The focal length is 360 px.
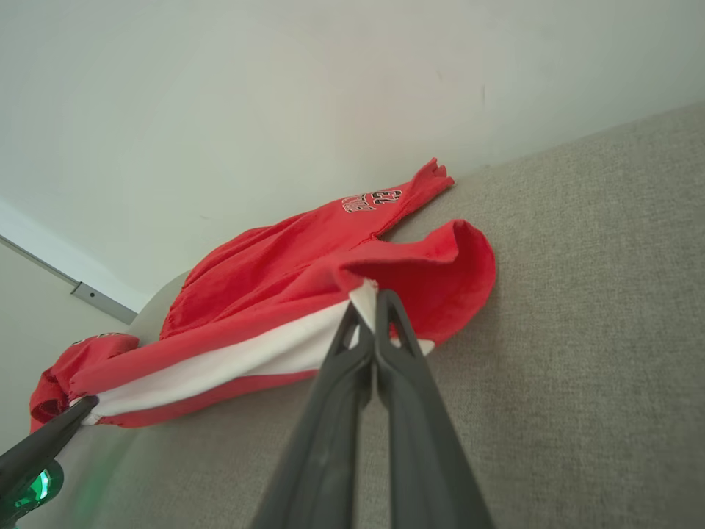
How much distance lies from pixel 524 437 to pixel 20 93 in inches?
30.41

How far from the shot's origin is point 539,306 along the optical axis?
0.123m

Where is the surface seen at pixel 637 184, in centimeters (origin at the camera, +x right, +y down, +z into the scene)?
(10.7, -3.0, 12.4)

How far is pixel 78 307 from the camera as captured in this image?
1087 millimetres

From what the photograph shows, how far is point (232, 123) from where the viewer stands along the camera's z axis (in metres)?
0.499

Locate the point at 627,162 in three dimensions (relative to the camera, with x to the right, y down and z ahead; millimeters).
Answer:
(109, -41, 132)

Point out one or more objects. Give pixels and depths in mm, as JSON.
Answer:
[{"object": "pale wall", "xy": [212, 88], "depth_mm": 465}]

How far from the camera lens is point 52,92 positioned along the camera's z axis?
53.9cm

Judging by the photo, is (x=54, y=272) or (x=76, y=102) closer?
(x=76, y=102)

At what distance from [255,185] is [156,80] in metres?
0.181

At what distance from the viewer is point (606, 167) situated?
137 mm

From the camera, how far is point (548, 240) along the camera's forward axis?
0.444ft

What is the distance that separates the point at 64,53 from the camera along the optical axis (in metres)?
0.479

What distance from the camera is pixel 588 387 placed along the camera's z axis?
0.330 ft

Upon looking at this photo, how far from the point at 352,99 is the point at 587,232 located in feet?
1.168

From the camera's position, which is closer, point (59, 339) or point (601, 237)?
point (601, 237)

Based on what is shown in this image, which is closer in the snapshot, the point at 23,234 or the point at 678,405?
the point at 678,405
